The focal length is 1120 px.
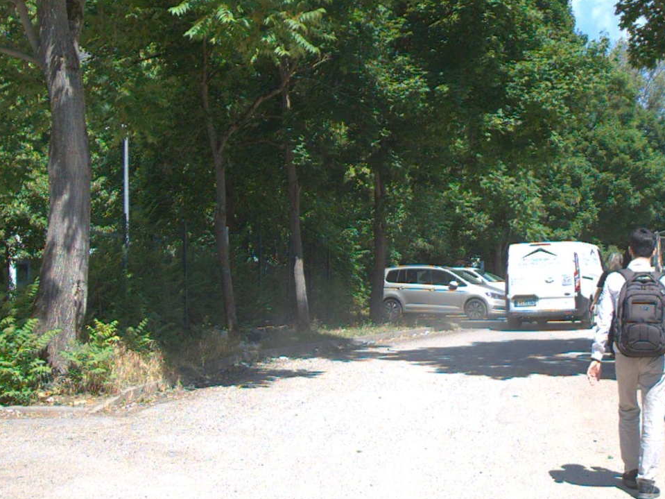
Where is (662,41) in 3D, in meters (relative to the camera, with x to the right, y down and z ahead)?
(5.07, -3.04, 17.25)

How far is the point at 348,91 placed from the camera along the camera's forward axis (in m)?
22.7

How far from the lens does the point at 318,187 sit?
2827 cm

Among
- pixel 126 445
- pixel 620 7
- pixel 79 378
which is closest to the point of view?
pixel 126 445

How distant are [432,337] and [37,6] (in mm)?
12893

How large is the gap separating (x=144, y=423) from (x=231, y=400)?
1900 mm

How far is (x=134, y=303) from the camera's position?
625 inches

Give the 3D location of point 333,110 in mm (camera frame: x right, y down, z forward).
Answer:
(14, -2644, 22378)

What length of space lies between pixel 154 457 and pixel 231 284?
1233 cm

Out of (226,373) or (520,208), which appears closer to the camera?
(226,373)

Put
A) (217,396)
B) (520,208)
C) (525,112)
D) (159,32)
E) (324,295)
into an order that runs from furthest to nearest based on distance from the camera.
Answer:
(520,208), (324,295), (525,112), (159,32), (217,396)

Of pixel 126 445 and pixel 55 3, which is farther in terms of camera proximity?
pixel 55 3

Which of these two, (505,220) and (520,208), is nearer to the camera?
(520,208)

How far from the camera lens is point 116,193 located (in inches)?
1077

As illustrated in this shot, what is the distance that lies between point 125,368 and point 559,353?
335 inches

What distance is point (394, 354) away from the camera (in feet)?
62.9

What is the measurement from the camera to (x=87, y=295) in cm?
1277

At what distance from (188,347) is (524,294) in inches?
460

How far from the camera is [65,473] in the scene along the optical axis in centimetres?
865

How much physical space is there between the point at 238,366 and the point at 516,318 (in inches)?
435

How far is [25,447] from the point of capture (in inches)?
383

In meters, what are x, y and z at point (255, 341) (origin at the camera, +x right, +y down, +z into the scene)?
(-1.41, 1.60, 20.43)

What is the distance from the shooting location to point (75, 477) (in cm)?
847
